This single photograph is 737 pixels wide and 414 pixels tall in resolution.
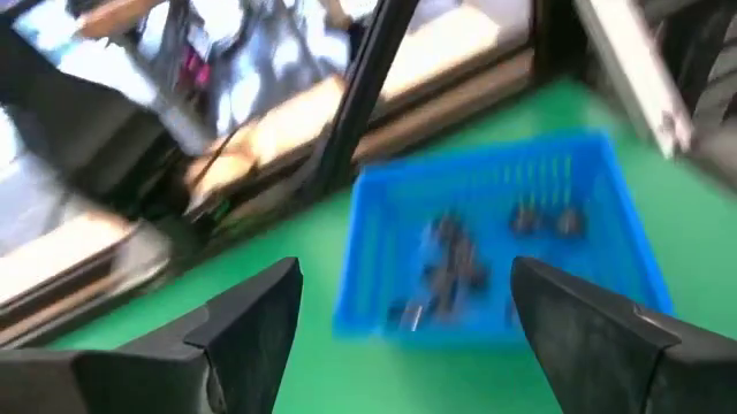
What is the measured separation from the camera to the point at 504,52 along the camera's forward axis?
0.959ft

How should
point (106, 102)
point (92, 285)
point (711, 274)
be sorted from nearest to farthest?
1. point (711, 274)
2. point (106, 102)
3. point (92, 285)

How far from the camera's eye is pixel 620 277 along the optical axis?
16.6 cm

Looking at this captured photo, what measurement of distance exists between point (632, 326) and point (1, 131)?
0.312 m

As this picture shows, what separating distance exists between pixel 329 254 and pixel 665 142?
22.7 centimetres

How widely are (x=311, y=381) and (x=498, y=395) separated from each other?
10.6 centimetres

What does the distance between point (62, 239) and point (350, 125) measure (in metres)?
0.358

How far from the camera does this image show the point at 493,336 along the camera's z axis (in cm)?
16.8

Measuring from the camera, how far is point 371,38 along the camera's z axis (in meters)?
0.241

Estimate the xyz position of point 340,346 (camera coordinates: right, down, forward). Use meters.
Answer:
(-0.020, 0.084, 0.228)

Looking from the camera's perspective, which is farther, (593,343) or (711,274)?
(711,274)

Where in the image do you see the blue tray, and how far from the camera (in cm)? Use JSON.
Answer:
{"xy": [495, 248], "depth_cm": 22.4}

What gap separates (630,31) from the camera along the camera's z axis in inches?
8.58

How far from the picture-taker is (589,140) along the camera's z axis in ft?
0.602

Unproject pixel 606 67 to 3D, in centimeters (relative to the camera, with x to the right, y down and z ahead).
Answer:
(14.9, -9.1, 23.5)

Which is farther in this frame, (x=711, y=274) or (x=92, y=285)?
(x=92, y=285)

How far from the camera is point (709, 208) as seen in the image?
19.7cm

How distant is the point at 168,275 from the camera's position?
315 millimetres
